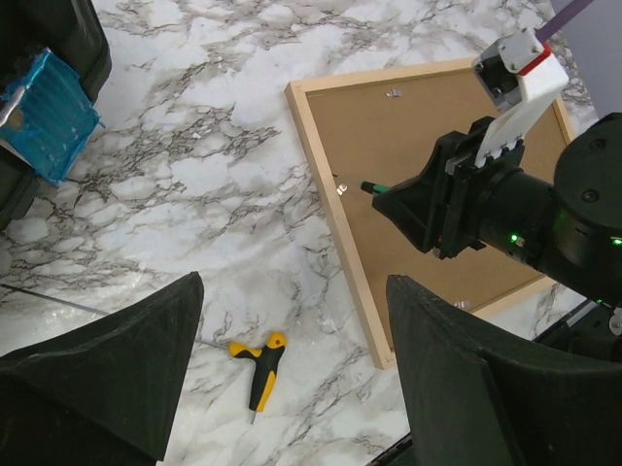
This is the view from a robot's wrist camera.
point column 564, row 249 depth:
20.6 cm
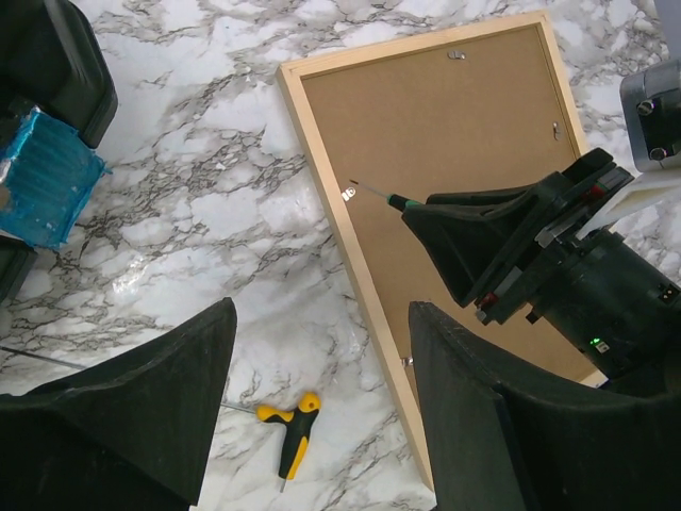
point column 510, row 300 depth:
22.7 cm
